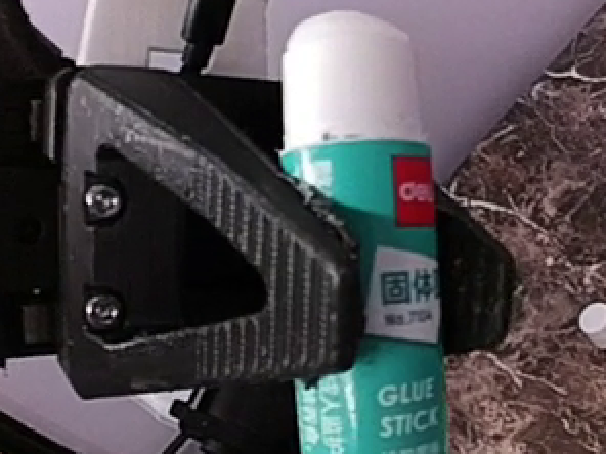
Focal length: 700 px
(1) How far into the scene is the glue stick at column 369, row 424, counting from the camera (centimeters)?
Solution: around 9.4 centimeters
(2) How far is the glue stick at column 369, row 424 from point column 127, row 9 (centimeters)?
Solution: around 11.8 centimeters
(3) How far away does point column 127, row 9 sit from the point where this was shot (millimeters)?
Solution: around 163 millimeters
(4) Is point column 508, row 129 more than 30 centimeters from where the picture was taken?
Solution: yes
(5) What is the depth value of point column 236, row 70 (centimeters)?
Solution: around 18.4 centimeters
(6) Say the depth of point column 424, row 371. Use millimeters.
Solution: around 97 millimeters
